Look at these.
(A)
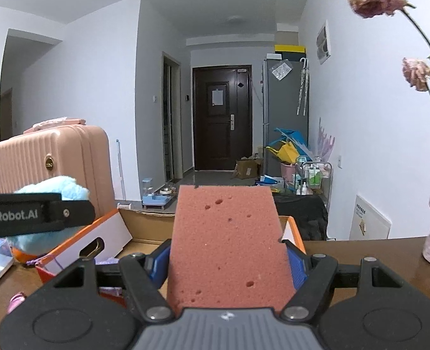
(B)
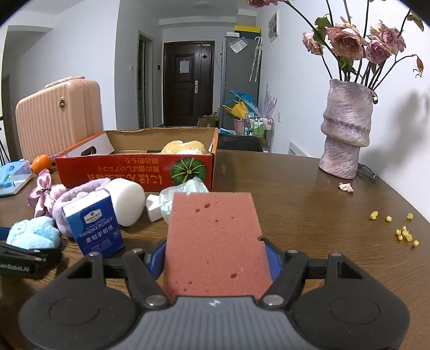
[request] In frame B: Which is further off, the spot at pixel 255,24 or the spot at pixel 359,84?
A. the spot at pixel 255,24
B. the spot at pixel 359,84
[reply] A
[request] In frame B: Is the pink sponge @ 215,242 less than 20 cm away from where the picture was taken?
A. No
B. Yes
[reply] B
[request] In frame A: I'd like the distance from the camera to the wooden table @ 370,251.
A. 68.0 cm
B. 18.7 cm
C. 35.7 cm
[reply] C
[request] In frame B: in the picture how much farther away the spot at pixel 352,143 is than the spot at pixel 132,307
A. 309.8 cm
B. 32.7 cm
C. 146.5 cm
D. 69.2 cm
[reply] B
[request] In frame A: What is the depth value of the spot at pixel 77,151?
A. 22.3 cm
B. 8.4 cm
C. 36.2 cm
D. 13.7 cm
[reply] C
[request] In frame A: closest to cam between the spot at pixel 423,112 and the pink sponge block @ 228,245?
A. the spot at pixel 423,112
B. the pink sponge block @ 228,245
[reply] B
